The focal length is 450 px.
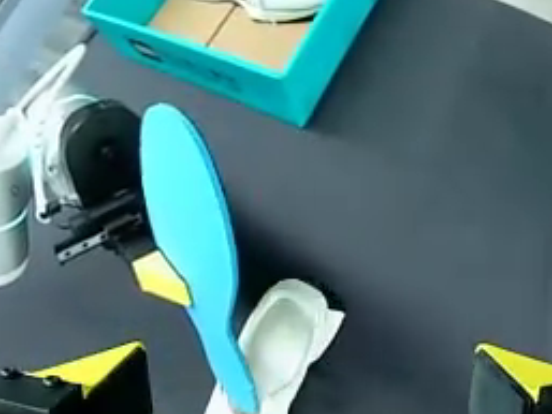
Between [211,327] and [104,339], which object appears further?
[104,339]

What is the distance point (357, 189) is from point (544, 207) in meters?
0.251

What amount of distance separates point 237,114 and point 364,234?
25.5 centimetres

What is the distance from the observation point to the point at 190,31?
2.316 ft

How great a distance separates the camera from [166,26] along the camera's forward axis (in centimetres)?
72.2

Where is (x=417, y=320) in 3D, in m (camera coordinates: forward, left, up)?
(0.522, -0.172, -0.141)

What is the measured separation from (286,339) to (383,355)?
129 millimetres

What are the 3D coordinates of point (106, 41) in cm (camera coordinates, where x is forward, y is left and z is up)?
(76.0, 32.1, 30.3)

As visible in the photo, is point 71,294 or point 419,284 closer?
point 419,284

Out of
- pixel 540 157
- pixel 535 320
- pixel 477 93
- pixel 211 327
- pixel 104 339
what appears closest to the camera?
pixel 211 327

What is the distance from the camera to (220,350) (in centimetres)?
29.3

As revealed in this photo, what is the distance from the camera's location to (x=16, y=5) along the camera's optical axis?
0.980 meters

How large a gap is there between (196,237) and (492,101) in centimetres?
49.8

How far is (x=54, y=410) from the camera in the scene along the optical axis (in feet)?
0.218

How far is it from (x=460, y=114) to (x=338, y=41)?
0.195m

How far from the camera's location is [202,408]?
1.845 ft

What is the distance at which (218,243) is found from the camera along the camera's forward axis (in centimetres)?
21.6

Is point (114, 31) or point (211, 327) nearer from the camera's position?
point (211, 327)

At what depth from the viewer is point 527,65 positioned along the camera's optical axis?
0.557m

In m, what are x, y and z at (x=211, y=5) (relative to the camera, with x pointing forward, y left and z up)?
(0.709, 0.114, 0.341)

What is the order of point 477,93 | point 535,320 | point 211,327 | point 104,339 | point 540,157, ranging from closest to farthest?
point 211,327 < point 535,320 < point 540,157 < point 477,93 < point 104,339

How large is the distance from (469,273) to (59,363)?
62.2 cm

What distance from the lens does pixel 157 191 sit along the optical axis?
0.807 ft
